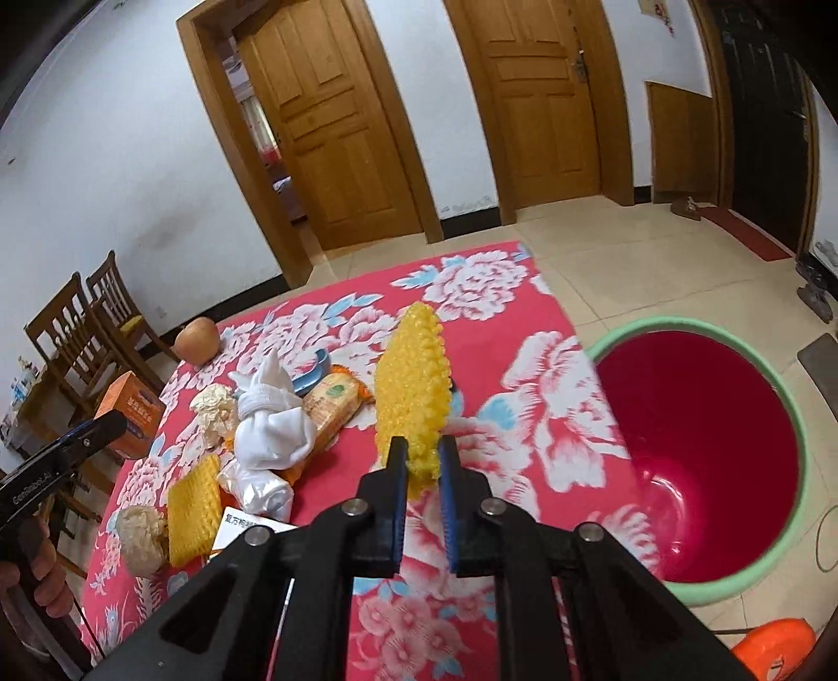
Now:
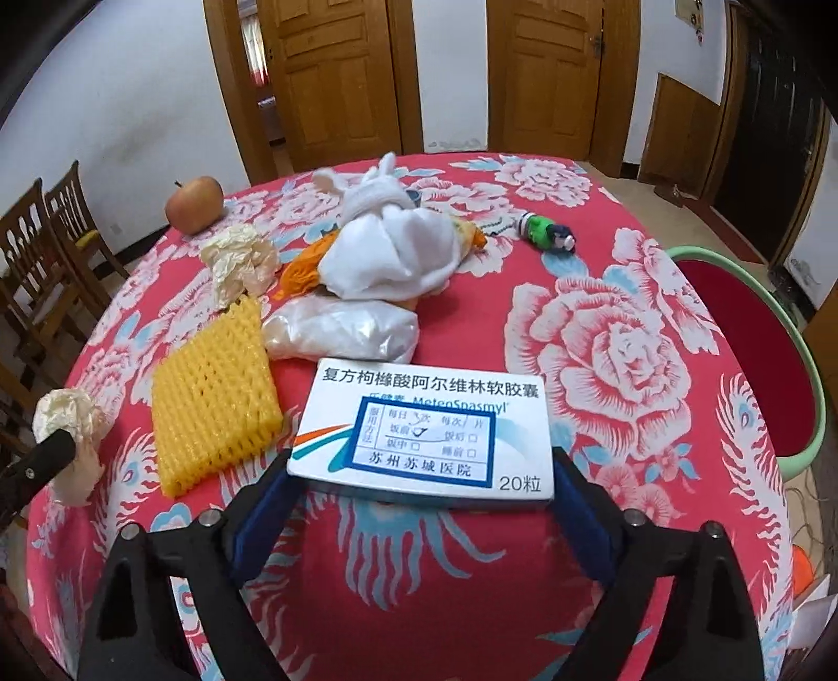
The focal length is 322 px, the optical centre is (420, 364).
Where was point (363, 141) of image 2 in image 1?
[380, 214]
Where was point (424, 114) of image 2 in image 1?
[431, 181]
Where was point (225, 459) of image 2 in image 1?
[200, 552]
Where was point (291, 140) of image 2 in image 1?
[314, 218]
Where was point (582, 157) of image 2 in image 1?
[595, 190]
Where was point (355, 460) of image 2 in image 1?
hidden
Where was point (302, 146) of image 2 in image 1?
[325, 225]
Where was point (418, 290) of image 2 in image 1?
[290, 463]
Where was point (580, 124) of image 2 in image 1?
[585, 157]
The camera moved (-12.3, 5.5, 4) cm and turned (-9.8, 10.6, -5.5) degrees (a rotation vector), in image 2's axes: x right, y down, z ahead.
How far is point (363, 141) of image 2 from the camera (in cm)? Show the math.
In image 1: (380, 214)
Lens distortion: too large to triangulate
Depth by eye: about 158.4 cm
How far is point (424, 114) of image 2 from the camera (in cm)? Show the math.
In image 1: (431, 181)
Lens distortion: too large to triangulate
Depth by eye: about 128.8 cm
